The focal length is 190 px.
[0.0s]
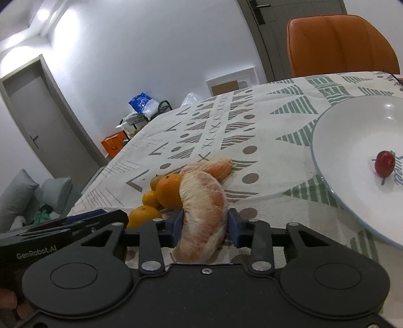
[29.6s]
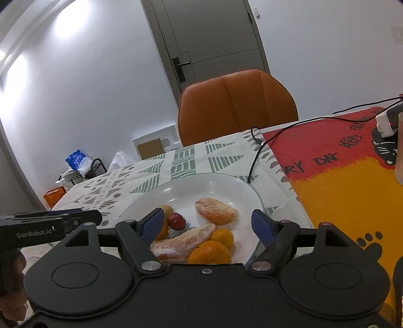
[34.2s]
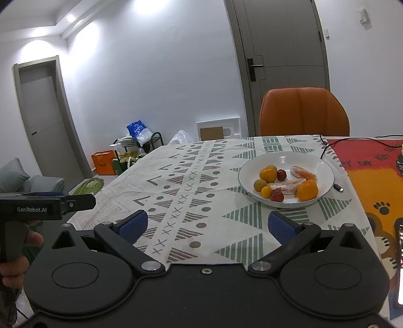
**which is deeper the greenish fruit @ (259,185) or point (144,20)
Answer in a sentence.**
The more distant is point (144,20).

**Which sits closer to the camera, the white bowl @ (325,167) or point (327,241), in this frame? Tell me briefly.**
Going with point (327,241).

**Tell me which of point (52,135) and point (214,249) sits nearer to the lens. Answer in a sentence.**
Point (214,249) is nearer the lens.

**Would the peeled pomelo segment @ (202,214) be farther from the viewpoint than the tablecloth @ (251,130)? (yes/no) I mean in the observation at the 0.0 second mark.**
no

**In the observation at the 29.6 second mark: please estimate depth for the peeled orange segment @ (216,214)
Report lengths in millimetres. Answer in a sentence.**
That's 225 millimeters.

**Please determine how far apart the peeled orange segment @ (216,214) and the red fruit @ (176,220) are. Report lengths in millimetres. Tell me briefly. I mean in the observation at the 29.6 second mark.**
Looks like 54 millimeters.

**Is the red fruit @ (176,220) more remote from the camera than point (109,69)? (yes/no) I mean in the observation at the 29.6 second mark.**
no

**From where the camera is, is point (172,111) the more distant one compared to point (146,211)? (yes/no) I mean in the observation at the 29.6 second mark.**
yes

